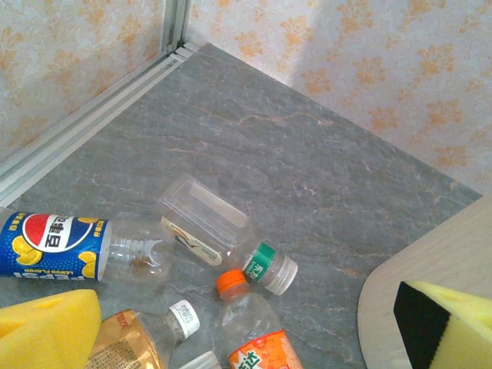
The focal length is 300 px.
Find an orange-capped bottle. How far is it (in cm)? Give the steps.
Position in the image: (257, 342)
Edge pixels: (223, 340), (276, 314)
Span in the image = sqrt((276 - 223)**2 + (340 - 314)**2) = 59 px
Physical span ~ 5.4 cm
Depth = focal length * physical span / span in the image = 300 * 5.4 / 59 = 27.5 cm
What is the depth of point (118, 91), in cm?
49.0
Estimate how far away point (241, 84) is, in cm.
54.5
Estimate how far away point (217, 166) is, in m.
0.424
